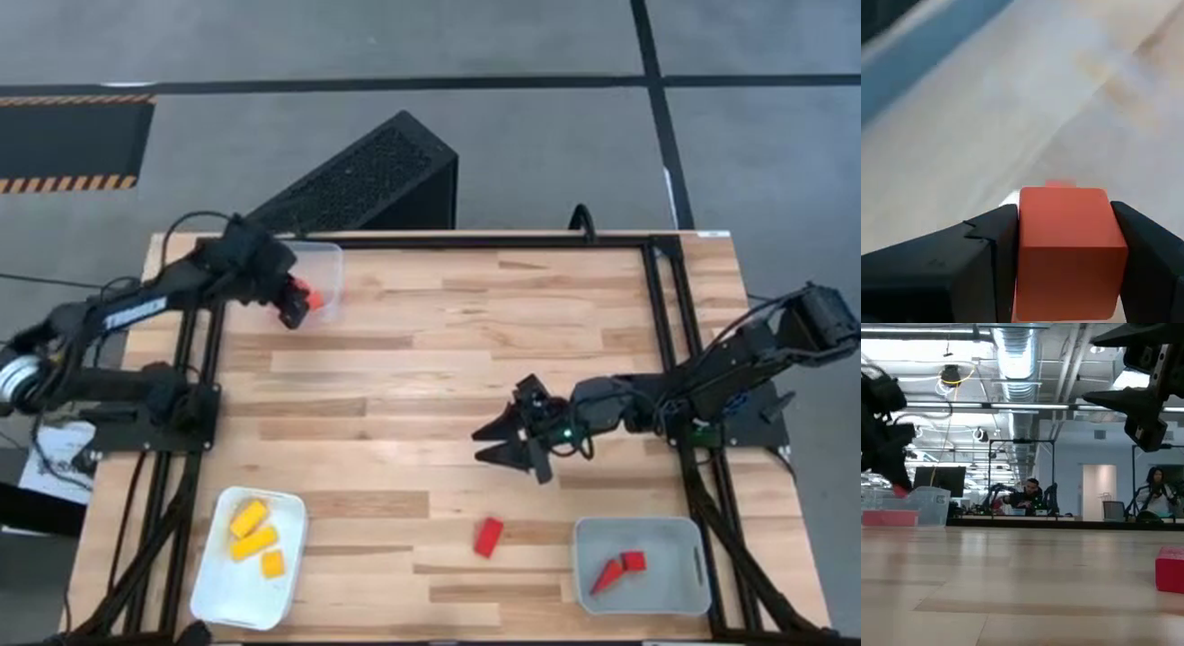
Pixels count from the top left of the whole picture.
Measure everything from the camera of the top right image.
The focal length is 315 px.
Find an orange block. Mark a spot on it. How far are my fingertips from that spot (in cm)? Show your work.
Where the fingertips would meet: at (1062, 220), depth ~ 11.0 cm
Orange block: at (1069, 251), depth ~ 8.2 cm
Forward = object depth - fingertip depth = 8.2 - 11.0 = -2.8 cm
Right of the fingertips ~ -0.1 cm
Down from the fingertips ~ 0.4 cm
Total distance = sqrt(forward**2 + right**2 + down**2) = sqrt((-2.8)**2 + (-0.1)**2 + 0.4**2) = 2.8 cm
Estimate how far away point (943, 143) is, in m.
0.213
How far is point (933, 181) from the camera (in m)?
0.205
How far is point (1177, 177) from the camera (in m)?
0.210
